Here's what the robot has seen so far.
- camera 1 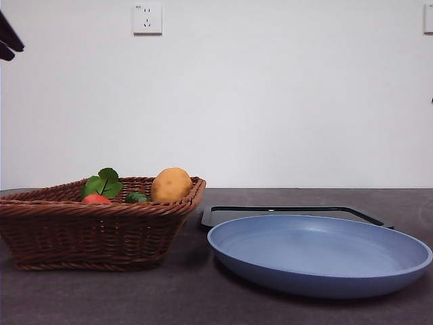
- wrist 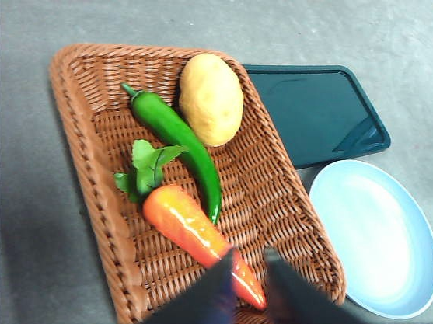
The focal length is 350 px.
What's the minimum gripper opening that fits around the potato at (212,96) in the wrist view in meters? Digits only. 0.066
